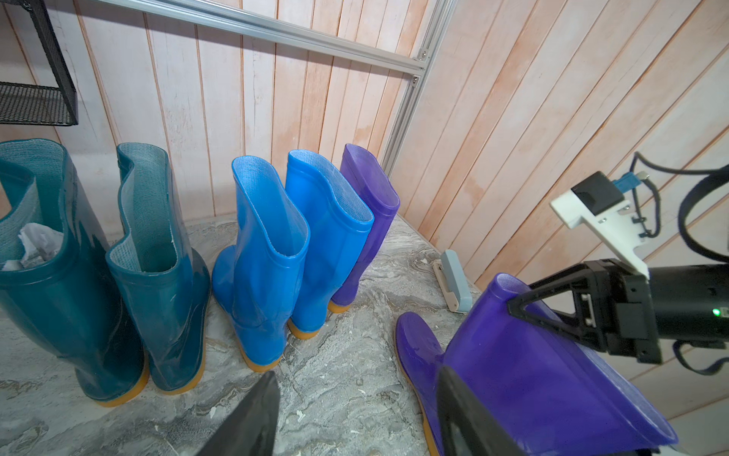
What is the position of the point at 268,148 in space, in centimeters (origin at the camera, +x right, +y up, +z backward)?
(-21.7, 19.2, -61.9)

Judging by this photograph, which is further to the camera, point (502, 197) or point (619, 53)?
point (502, 197)

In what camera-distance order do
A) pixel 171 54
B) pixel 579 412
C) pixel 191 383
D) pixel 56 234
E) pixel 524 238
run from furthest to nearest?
pixel 524 238 > pixel 171 54 > pixel 191 383 > pixel 579 412 > pixel 56 234

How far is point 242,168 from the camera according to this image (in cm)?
30.2

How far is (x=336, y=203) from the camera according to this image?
0.297 meters

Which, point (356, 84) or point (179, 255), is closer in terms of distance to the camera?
point (179, 255)

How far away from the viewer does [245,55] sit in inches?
19.18

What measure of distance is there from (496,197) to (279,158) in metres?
0.580

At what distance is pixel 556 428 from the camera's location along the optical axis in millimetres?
252

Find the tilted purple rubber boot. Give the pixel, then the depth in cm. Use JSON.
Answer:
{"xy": [532, 363], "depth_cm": 26.9}

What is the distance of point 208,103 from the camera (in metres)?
0.492

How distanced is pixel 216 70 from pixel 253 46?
0.083m

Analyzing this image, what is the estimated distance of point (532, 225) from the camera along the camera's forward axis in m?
0.641

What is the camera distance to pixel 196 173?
1.795 feet

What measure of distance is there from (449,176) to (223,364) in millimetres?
701

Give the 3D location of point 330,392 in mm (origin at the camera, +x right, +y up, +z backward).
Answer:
(-44, -236, -405)

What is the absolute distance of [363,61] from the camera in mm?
617

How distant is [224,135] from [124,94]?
16.2cm
